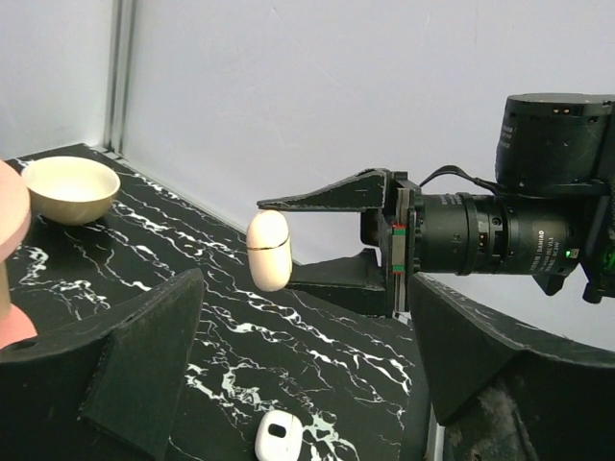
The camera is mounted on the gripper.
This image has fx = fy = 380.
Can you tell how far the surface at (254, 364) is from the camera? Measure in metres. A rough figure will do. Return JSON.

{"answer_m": 0.45}

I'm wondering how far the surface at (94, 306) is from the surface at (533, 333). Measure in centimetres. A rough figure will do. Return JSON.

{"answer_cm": 47}

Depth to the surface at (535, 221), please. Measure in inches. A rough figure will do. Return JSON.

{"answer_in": 9}

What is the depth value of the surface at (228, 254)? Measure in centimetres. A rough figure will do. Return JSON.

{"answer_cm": 60}

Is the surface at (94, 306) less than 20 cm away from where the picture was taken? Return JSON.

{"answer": false}

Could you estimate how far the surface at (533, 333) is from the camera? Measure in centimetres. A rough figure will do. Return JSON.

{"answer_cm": 9}

